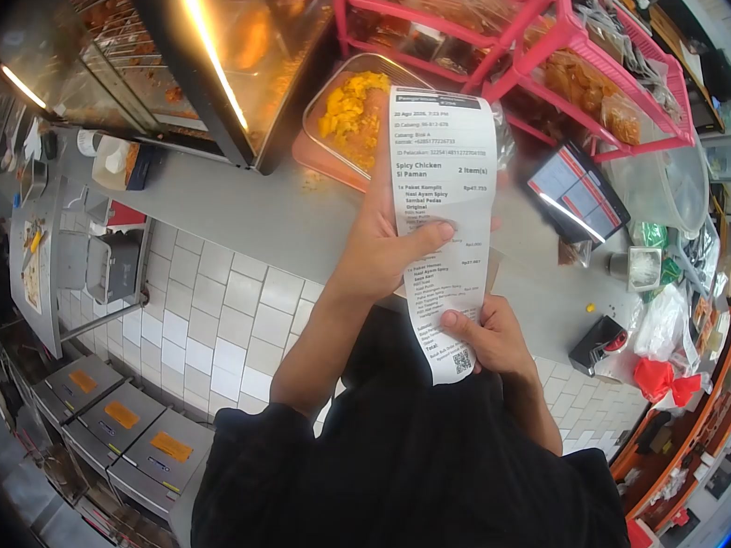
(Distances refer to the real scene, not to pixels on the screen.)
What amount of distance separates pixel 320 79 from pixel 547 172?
0.48 meters

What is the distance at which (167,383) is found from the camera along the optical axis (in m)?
1.52

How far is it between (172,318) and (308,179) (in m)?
1.51

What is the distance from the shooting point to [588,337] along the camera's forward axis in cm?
58.2

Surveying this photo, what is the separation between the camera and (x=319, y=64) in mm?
430

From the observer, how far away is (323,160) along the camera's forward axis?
1.677 ft

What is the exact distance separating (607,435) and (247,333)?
344.5 cm

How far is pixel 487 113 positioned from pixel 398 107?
0.07 metres

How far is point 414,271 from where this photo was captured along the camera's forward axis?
256mm

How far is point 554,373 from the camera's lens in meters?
1.62

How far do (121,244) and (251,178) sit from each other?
46.52 inches

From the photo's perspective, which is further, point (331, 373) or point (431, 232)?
point (331, 373)

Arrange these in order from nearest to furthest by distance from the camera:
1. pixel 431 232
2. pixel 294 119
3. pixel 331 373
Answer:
pixel 431 232 < pixel 331 373 < pixel 294 119

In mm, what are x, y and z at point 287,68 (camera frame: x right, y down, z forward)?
(-130, -329, 364)

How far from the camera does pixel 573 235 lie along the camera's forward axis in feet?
1.68

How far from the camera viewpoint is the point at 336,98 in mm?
458

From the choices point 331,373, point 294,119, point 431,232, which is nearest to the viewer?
point 431,232

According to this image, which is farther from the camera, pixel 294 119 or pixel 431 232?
pixel 294 119

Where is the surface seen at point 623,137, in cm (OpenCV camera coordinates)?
(45.1, -24.0, 30.4)

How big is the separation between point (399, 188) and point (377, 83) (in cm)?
38.1

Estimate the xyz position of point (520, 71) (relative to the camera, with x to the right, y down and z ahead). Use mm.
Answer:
(220, -293, 292)

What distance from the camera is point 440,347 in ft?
0.89
